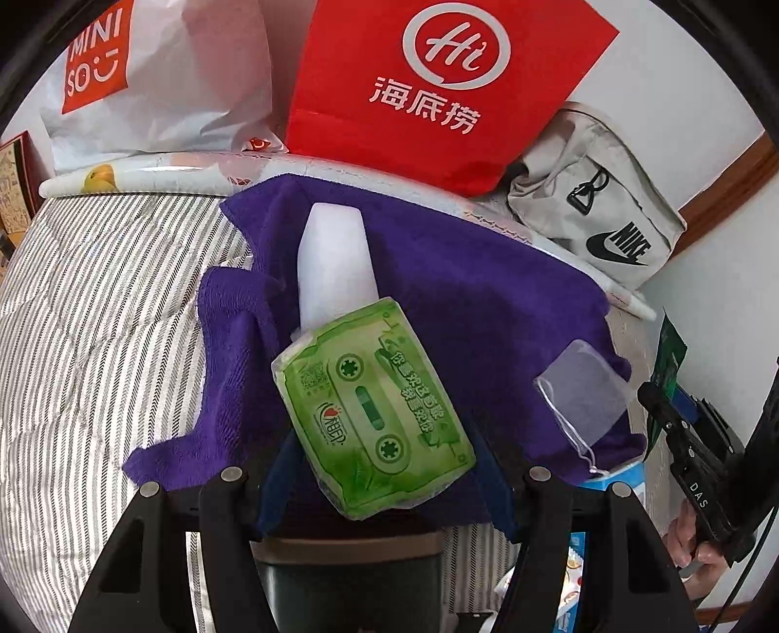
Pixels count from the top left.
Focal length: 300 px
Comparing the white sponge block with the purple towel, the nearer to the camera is the white sponge block.
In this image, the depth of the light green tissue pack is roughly 0.100m.
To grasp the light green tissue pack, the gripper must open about 0.054m.
